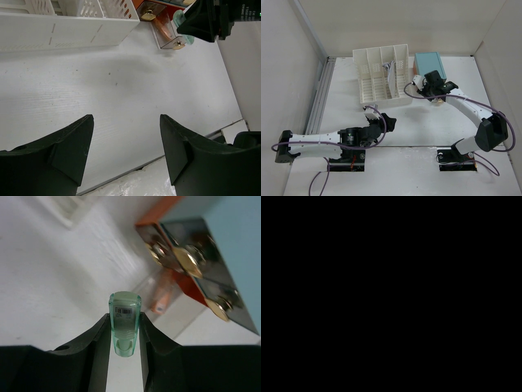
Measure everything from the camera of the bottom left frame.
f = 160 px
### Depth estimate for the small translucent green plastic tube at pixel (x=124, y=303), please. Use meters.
approximately 0.128 meters

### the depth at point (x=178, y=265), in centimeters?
approximately 21.2 centimeters

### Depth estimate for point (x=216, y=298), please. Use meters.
approximately 0.196 meters

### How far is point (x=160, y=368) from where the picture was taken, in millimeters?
approximately 50 millimeters

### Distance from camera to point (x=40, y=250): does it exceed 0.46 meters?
no

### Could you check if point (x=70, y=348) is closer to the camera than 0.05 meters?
no

